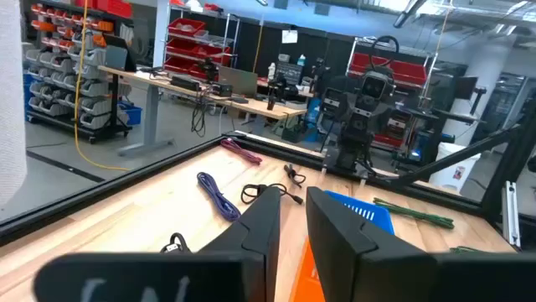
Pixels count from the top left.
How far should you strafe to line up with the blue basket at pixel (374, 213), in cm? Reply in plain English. The lateral move that lines the hand up with the blue basket at pixel (374, 213) is 17.3 centimeters right.
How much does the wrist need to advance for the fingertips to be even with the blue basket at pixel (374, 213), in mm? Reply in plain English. The forward distance from the fingertips along the gripper's pointing direction to the blue basket at pixel (374, 213) is 316 millimeters.
